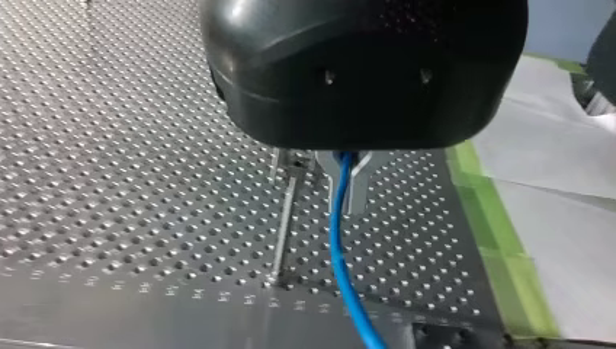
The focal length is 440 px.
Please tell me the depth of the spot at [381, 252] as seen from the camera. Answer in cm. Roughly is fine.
That's 41 cm.
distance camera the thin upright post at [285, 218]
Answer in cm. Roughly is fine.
Looks like 32 cm.
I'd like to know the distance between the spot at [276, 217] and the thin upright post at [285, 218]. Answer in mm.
Looks like 101 mm.
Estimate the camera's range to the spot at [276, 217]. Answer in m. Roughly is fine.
Estimated at 0.42 m.
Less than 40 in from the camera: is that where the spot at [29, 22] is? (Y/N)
Y
